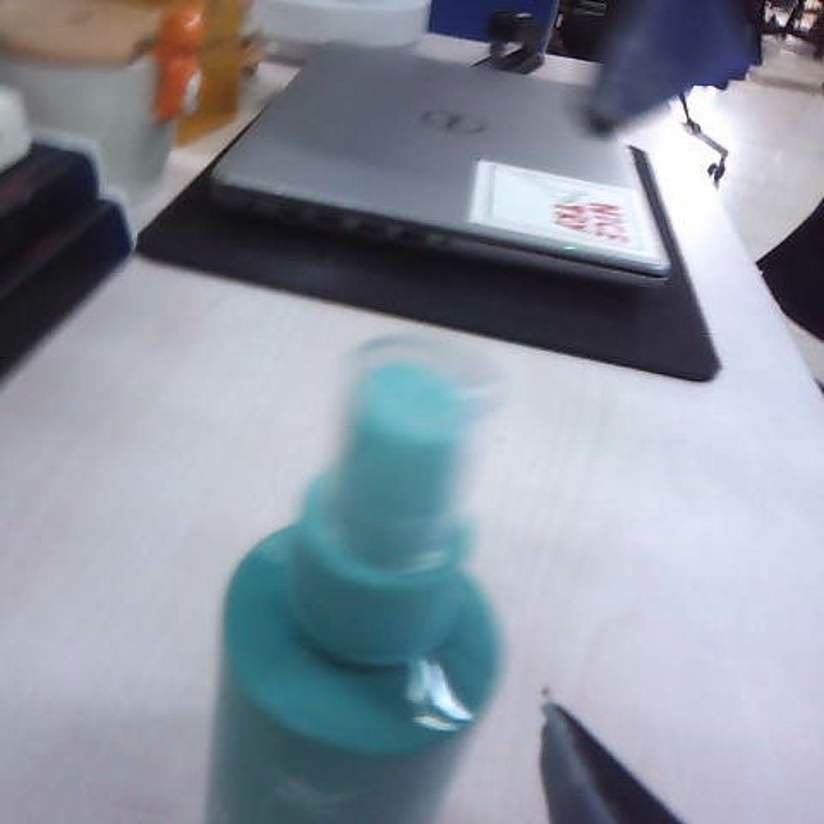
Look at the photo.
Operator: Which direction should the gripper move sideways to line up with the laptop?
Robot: right
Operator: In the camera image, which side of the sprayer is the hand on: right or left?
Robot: left
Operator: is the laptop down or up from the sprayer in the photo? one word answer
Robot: up
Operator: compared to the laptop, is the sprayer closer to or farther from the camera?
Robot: closer
